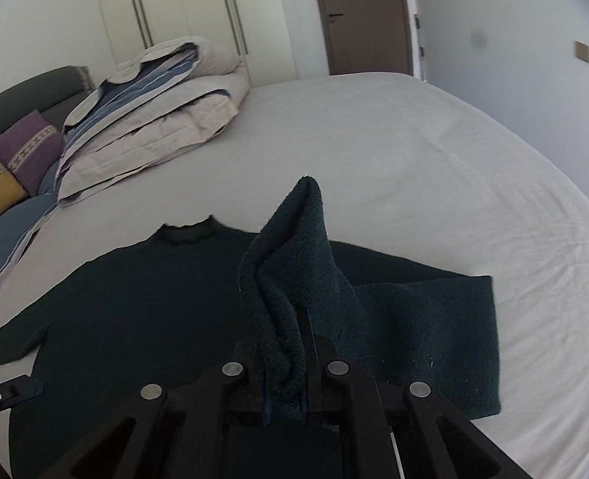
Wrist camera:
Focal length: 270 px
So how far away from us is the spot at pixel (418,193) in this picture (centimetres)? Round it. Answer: 35 cm
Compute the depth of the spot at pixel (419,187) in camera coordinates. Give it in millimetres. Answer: 356 mm
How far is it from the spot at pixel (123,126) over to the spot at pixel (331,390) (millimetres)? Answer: 776 mm
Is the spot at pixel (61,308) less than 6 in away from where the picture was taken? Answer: No
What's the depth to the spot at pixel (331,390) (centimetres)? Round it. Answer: 7 cm
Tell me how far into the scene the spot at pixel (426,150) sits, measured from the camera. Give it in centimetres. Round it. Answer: 43 cm
